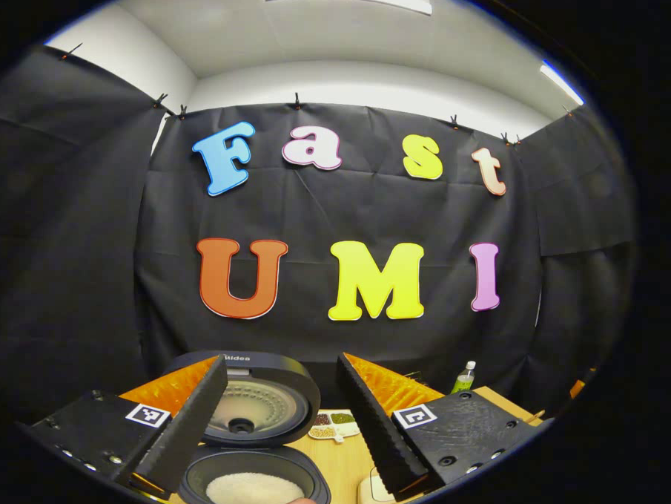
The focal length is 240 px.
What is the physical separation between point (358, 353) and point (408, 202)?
0.627 metres

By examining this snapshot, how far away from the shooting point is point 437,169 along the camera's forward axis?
871 mm

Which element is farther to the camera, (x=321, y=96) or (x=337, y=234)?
(x=321, y=96)

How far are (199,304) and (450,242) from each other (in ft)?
3.060

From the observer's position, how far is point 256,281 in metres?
0.719

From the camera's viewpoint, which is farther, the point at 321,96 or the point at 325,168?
the point at 321,96

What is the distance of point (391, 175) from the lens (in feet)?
2.755

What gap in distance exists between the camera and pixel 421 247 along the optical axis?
81.7cm

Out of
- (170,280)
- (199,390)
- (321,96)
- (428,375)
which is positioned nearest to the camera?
(199,390)

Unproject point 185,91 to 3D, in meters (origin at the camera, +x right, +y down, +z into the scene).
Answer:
(-0.761, -1.039, 0.812)

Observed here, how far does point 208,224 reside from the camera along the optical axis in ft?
2.389

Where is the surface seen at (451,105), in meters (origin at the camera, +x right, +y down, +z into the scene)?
(0.740, -0.960, 1.002)

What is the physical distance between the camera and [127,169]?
1.846 feet

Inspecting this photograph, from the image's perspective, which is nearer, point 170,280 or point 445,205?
point 170,280

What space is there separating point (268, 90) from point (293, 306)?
1.186 m

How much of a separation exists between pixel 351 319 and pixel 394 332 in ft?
0.549

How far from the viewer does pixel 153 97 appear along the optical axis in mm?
607

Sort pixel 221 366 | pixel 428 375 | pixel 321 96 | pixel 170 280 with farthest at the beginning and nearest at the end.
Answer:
pixel 321 96 → pixel 428 375 → pixel 170 280 → pixel 221 366

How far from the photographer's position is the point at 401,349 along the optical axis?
2.444 feet

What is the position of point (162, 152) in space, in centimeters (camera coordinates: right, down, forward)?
(-69.8, -48.9, 70.5)

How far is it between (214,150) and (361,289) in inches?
31.99

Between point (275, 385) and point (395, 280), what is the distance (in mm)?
622

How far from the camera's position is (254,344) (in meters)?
0.686
